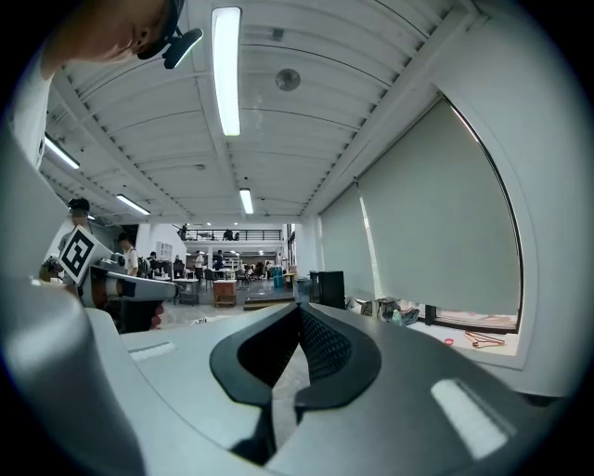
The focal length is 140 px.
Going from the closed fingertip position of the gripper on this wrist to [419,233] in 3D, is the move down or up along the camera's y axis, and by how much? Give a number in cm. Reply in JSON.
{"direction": "up", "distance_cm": 6.7}

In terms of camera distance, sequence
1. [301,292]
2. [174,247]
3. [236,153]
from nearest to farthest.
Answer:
[236,153] → [301,292] → [174,247]

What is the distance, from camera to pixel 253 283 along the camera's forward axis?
235.88 inches

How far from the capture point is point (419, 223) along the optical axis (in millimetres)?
1234

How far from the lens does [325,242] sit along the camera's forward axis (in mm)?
3690

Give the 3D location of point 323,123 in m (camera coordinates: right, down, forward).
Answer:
(0.341, -1.512, 1.574)

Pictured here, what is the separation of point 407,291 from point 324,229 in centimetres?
262.5

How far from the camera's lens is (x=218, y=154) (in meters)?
1.718

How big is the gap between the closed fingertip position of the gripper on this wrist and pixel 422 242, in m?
1.719

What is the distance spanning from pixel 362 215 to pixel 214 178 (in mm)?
2914

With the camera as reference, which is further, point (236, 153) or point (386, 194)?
point (236, 153)

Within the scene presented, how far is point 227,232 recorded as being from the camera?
213.98 inches

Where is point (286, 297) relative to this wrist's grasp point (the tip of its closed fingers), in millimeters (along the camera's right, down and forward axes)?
(-376, 1948, 4170)

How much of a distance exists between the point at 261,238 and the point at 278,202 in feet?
8.047

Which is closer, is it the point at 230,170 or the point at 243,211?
the point at 230,170

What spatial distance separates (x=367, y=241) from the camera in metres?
2.127

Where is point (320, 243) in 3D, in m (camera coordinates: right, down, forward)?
(0.633, 0.225, 3.880)

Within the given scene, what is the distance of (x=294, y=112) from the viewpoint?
1.395 metres

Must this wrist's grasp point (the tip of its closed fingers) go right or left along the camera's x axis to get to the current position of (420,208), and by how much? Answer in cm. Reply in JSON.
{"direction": "right", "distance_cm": 132.3}

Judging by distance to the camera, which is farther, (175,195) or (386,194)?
(175,195)

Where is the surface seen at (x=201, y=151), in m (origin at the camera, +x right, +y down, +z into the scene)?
(-1.526, -1.332, 1.755)

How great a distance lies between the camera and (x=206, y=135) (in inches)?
59.04

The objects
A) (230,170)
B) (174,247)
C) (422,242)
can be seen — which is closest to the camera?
(422,242)

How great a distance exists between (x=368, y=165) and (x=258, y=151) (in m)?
1.770

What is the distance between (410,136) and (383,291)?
2.066 metres

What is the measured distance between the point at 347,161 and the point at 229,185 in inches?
89.78

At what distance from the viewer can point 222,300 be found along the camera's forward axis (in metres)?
3.736
